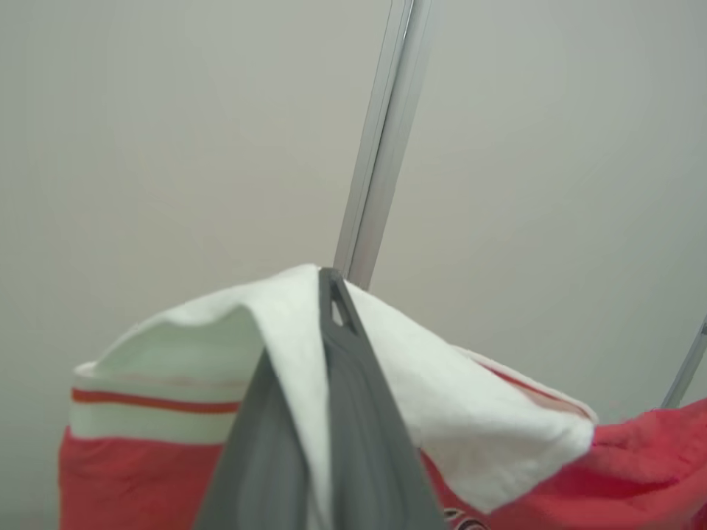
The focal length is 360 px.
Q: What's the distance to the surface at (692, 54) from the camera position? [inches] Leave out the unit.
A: 26.9
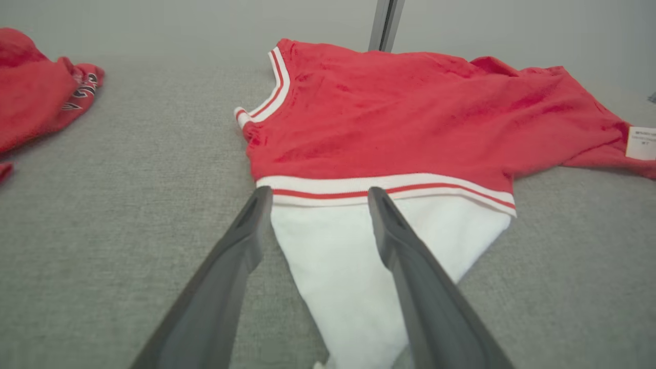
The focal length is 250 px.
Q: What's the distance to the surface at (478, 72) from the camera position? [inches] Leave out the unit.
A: 13.4
